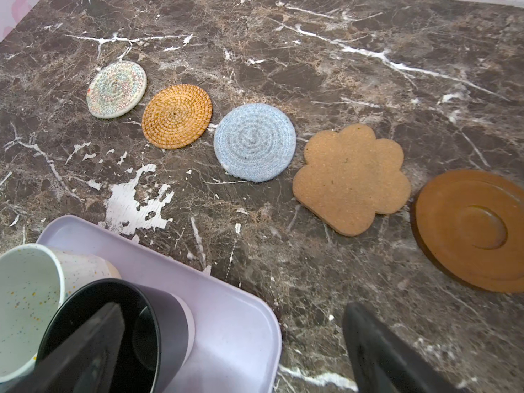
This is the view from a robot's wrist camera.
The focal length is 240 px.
[INFO] fingertip distance (the brown disc located at (482, 224)): 27.8 centimetres
[INFO] L/R offset to the white speckled mug located at (30, 281): Left: 18.6 centimetres
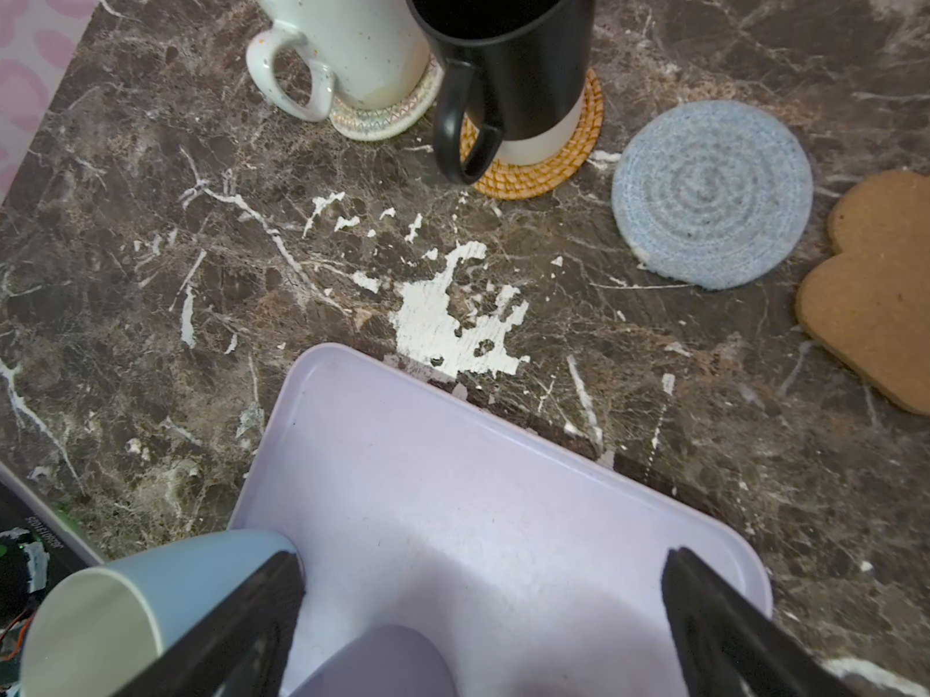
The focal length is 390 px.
[INFO] fingertip distance (the black mug located at (511, 49)): 18.3 centimetres
[INFO] L/R offset to the handle located at (282, 37): Left: 10.4 centimetres
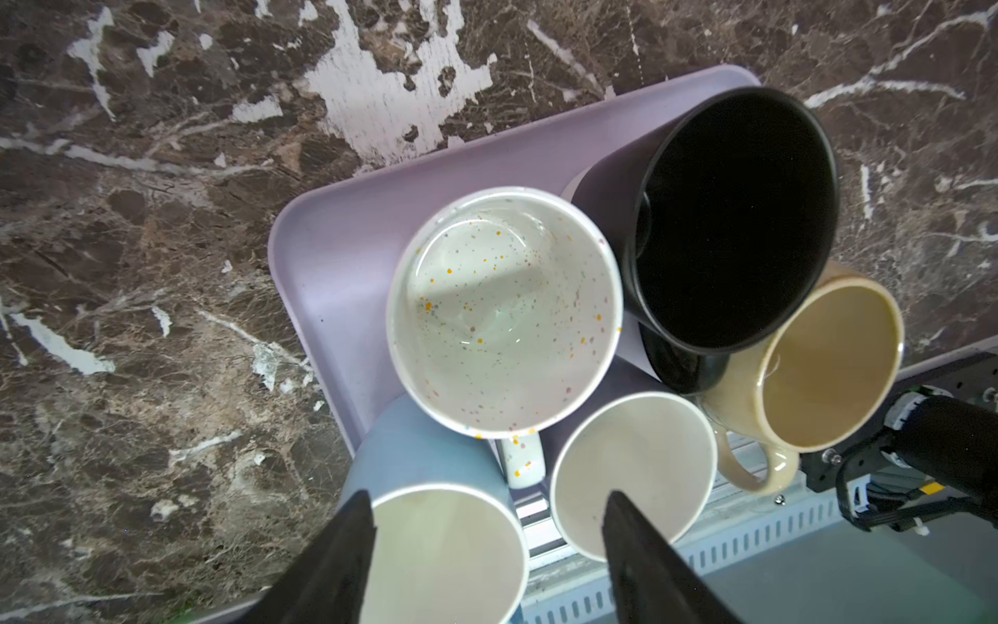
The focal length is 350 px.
[INFO] fingertip distance (the lavender tray located at (341, 232)): 16.1 centimetres
